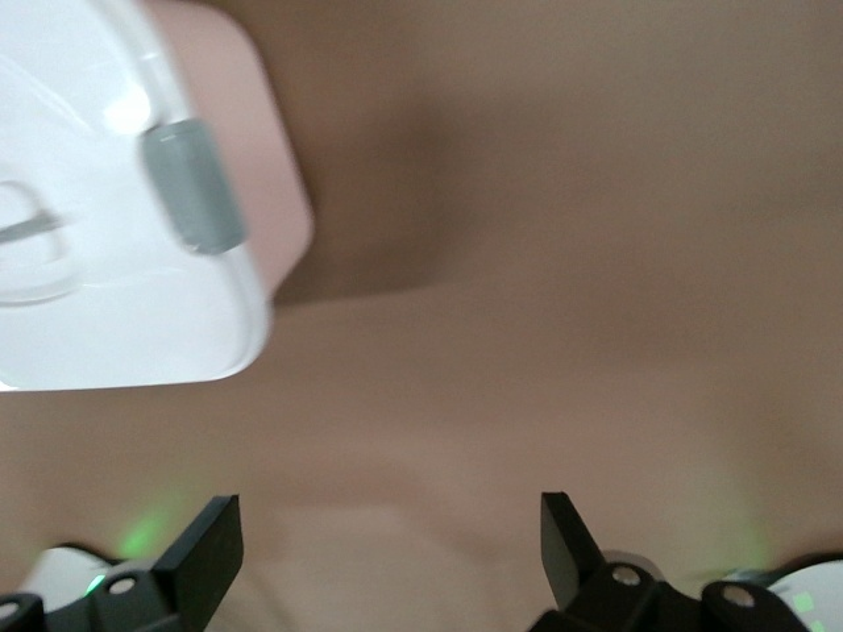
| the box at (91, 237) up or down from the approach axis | Up. |
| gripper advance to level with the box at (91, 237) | 13.5 cm. |
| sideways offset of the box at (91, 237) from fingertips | Left by 17.6 cm. |
